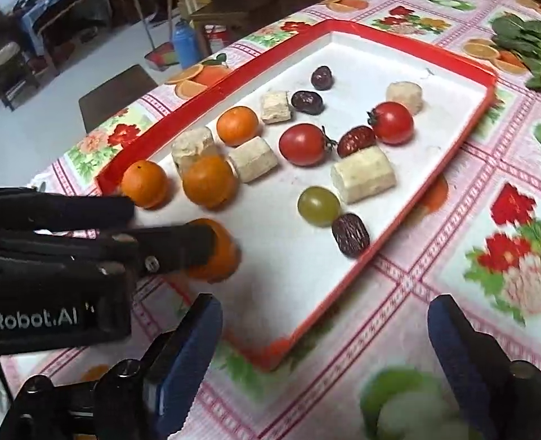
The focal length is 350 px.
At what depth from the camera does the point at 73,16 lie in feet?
9.17

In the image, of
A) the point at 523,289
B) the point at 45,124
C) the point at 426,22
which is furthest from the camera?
the point at 45,124

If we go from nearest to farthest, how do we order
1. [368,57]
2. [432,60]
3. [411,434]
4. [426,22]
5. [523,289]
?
1. [411,434]
2. [523,289]
3. [432,60]
4. [368,57]
5. [426,22]

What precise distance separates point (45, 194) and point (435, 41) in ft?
1.32

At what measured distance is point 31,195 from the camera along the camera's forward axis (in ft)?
0.46

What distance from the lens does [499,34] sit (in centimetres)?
32.3

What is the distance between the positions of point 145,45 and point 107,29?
4.183 ft

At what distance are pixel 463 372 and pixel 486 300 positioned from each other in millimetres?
111

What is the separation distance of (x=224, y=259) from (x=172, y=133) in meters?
0.14

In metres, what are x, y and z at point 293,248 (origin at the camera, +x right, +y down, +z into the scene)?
(0.014, 0.017, 0.209)

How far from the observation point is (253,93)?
12.57 inches

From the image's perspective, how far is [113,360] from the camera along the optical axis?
0.612 feet

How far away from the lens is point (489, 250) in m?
0.18

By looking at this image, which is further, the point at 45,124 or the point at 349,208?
the point at 45,124

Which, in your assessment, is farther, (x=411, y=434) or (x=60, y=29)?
(x=60, y=29)

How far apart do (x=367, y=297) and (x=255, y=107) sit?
0.656ft

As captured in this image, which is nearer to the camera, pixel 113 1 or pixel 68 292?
pixel 68 292

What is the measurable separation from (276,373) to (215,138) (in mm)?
194

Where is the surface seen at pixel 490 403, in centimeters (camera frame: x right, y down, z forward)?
(4.9, 4.4, 6.1)

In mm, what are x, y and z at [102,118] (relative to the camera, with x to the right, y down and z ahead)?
(-509, -290, 913)

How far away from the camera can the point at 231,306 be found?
195mm

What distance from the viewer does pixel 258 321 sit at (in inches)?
7.38

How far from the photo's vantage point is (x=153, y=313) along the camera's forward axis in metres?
0.20
